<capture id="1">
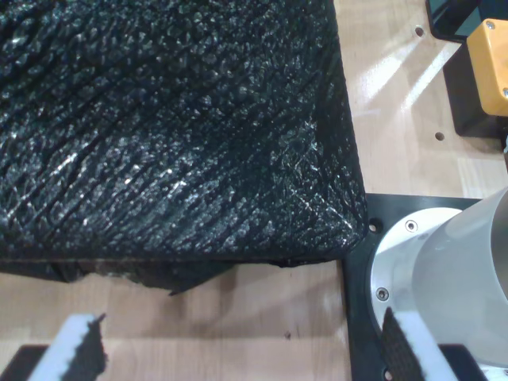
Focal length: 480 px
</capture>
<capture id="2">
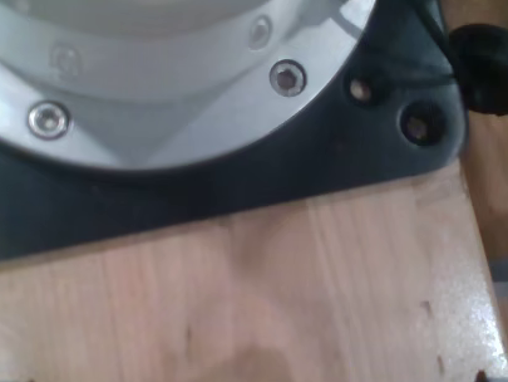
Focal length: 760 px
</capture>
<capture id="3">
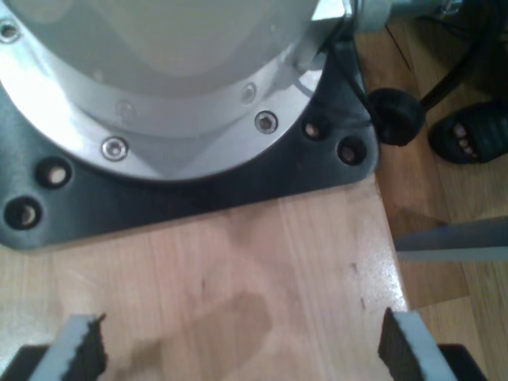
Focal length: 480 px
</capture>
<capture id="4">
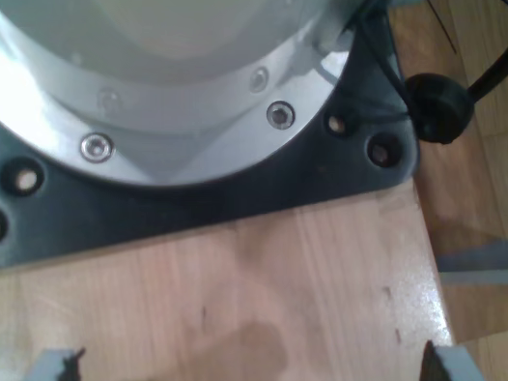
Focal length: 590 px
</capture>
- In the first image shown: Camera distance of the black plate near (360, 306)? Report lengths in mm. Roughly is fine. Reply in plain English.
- From where the picture was taken, the black plate near (360, 306) is about 322 mm away.
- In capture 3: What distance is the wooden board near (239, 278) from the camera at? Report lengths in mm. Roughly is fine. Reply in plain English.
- Looking through the camera, the wooden board near (239, 278) is about 186 mm away.
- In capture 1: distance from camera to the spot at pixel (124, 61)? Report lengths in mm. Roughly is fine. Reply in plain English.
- Judging by eye, the spot at pixel (124, 61) is 245 mm from the camera.
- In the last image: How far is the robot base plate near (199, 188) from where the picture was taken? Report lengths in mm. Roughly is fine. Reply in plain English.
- The camera's distance to the robot base plate near (199, 188) comes out to 166 mm.
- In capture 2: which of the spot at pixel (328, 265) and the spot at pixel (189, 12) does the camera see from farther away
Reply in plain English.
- Of the pair the spot at pixel (328, 265) and the spot at pixel (189, 12), the one farther out is the spot at pixel (328, 265).
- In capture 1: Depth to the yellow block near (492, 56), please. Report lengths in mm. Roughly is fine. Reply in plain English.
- The yellow block near (492, 56) sits 341 mm from the camera.
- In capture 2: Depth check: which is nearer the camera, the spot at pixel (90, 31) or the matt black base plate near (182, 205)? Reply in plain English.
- Of the spot at pixel (90, 31) and the matt black base plate near (182, 205), the shallower in depth is the spot at pixel (90, 31).
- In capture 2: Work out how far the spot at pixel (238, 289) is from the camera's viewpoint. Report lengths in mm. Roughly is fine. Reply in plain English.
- The spot at pixel (238, 289) appears at a camera distance of 187 mm.
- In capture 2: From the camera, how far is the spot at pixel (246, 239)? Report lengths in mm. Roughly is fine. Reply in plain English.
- Looking through the camera, the spot at pixel (246, 239) is about 189 mm away.
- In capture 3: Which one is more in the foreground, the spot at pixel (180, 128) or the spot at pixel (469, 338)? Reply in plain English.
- Comparing the spot at pixel (180, 128) and the spot at pixel (469, 338), the smaller distance from the camera belongs to the spot at pixel (180, 128).
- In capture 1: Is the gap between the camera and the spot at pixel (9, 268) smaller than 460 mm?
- yes
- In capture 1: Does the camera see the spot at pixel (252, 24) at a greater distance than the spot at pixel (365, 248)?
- no
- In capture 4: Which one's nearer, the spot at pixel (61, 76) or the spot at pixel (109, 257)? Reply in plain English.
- Checking the spot at pixel (61, 76) against the spot at pixel (109, 257), the one with less depth is the spot at pixel (61, 76).
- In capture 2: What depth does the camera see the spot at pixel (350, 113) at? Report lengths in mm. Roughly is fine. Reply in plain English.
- The depth at the spot at pixel (350, 113) is 174 mm.
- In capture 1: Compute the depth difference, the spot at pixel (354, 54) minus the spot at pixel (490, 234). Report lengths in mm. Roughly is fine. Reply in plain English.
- Measured from the camera, the spot at pixel (354, 54) sits behind the spot at pixel (490, 234) by 170 mm.
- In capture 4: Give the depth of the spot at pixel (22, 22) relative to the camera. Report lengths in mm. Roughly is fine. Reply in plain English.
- Along the camera's viewing axis, the spot at pixel (22, 22) is 85 mm out.
